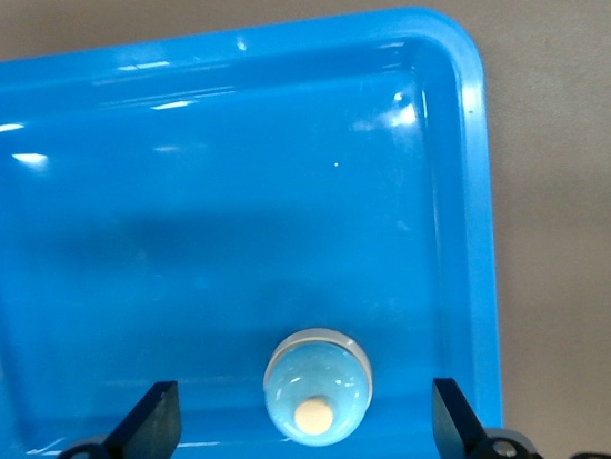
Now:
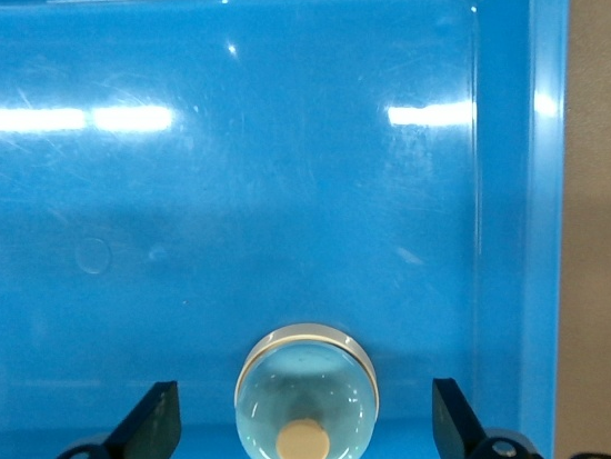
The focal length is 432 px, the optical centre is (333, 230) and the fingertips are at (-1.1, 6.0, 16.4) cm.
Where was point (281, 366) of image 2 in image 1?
[296, 361]
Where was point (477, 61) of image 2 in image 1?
[425, 101]
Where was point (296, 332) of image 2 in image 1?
[306, 335]
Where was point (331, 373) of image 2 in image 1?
[333, 366]
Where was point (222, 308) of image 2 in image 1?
[253, 310]
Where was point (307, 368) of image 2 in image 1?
[315, 362]
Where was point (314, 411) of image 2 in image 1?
[322, 393]
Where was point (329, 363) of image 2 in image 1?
[331, 358]
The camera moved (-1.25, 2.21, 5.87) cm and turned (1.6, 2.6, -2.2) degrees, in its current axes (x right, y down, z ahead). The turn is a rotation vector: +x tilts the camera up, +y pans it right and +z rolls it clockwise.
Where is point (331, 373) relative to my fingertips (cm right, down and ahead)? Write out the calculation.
Match in image 1: (333, 366)
Lens distortion: small
Without the rotation = (333, 366) rotated by (-1.6, -2.6, 2.2) degrees = (308, 379)
Disparity in x = 308 - 331 = -23 px
Pixels from centre = 308 - 333 = -25 px
Depth = (focal length * move right - pixels from centre * move ahead) / disparity = (432 * (-1.25) - (-25) * 5.87) / (-23) = (-540 - (-146.75)) / (-23) = -393.25 / (-23) = 17.1 cm
Right of the camera = (x - centre x) * depth / focal length = (331 - 333) * 17.1 / 432 = -0.1 cm
Down from the camera = (y - centre y) * depth / focal length = (373 - 230) * 17.1 / 432 = 5.7 cm
From the fingertips = (right, down, depth) - fingertips = (-0.1, 5.7, 17.1) - (-1.1, 6.0, 16.4) = (1.0, -0.3, 0.7) cm
Between the fingers? maybe
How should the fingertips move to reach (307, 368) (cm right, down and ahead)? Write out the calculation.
Match in image 1: (315, 362)
Lens distortion: small
Without the rotation = (315, 362) rotated by (-1.6, -2.6, 2.2) degrees = (290, 375)
Disparity in x = 290 - 307 = -17 px
Pixels from centre = 290 - 333 = -43 px
Depth = (focal length * move right - pixels from centre * move ahead) / disparity = (432 * (-1.25) - (-43) * 5.87) / (-17) = (-540 - (-252.41)) / (-17) = -287.59 / (-17) = 16.9 cm
Right of the camera = (x - centre x) * depth / focal length = (307 - 333) * 16.9 / 432 = -1.0 cm
Down from the camera = (y - centre y) * depth / focal length = (368 - 230) * 16.9 / 432 = 5.4 cm
From the fingertips = (right, down, depth) - fingertips = (-1.0, 5.4, 16.9) - (-1.1, 6.0, 16.4) = (0.1, -0.6, 0.5) cm
Between the fingers? maybe
